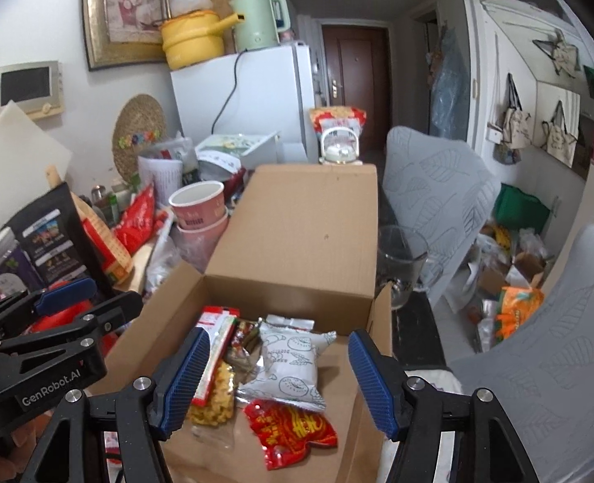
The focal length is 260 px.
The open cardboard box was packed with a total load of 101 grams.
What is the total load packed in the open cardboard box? 101 grams
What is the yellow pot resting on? The yellow pot is on top of the white refrigerator.
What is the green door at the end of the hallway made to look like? The door is brown, not green.
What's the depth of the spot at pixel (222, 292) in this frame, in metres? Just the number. 0.346
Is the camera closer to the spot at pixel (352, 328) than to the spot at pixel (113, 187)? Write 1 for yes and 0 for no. 1
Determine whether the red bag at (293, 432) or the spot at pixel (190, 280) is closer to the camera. red bag at (293, 432)
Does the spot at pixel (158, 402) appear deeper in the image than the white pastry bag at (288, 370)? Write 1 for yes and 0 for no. 0
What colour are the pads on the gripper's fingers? Blue
